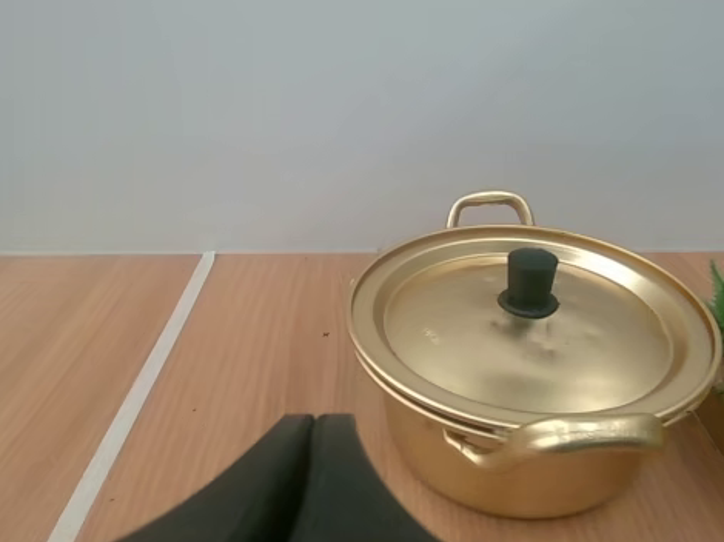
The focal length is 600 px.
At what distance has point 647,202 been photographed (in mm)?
466

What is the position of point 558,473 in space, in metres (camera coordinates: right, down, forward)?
(0.077, 0.080, 0.228)

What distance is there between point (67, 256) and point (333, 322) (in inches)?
9.87

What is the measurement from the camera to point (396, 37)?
0.42 metres

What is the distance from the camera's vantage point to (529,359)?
0.25 meters

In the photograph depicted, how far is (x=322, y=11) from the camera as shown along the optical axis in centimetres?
41.2

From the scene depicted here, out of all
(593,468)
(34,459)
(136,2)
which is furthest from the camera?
(136,2)

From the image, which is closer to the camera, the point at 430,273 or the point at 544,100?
the point at 430,273

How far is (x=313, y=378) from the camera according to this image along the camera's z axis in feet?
1.18

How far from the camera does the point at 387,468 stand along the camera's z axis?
0.29 metres

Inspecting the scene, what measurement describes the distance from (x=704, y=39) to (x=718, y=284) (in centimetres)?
19.9

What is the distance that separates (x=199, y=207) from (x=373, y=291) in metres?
0.24

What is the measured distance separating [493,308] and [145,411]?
0.20m

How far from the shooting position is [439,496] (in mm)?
276

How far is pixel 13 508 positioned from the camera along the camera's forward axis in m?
0.28

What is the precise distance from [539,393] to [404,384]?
54 mm

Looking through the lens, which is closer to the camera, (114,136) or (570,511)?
(570,511)

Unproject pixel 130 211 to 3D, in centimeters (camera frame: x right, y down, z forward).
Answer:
(-18.5, -4.7, 49.1)

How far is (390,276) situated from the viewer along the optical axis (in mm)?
311

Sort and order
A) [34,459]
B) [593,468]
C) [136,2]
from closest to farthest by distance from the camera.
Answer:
[593,468], [34,459], [136,2]

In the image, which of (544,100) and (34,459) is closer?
(34,459)

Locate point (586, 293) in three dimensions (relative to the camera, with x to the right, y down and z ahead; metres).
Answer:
(0.112, 0.011, 0.294)

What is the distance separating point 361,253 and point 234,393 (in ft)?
0.62
